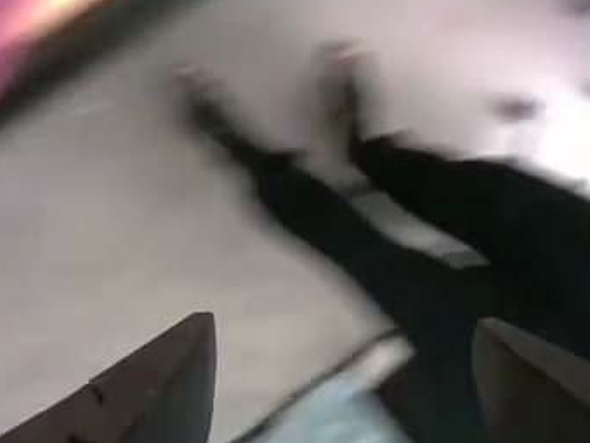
Work out how far the spot at (575,59) is from the camera's viewpoint.

5.4 feet

Say the depth of the spot at (32,311).

4.2 feet

please estimate depth for the spot at (354,56)

4.3 feet

Which of the spot at (325,89) and the spot at (233,390) is at the front, depth-wise?

the spot at (325,89)

what depth is the spot at (4,39) at

0.5 feet

The spot at (453,13) is how far from the camera?

4.5 feet

